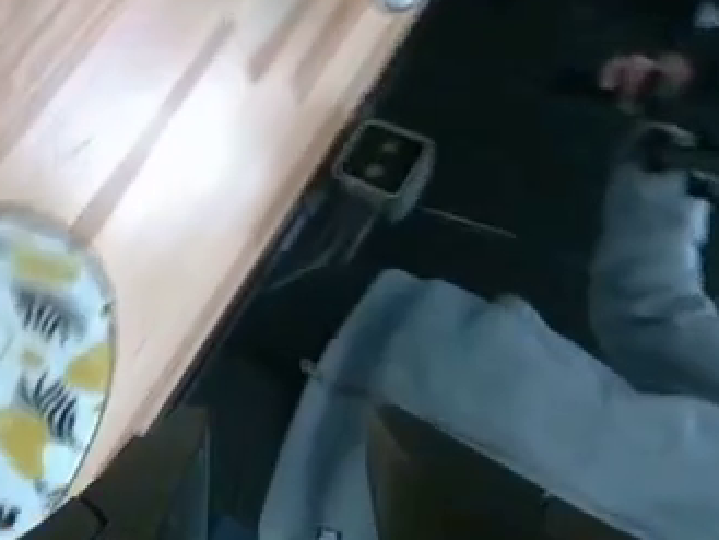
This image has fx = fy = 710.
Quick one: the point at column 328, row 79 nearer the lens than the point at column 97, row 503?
no
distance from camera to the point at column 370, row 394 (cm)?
The depth is 54.0 centimetres.
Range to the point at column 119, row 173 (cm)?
About 26.2 centimetres from the camera.
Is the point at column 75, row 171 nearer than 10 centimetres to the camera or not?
no
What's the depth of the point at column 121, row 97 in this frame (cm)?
About 24.9 centimetres.
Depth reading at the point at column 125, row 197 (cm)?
27.0 centimetres, roughly.
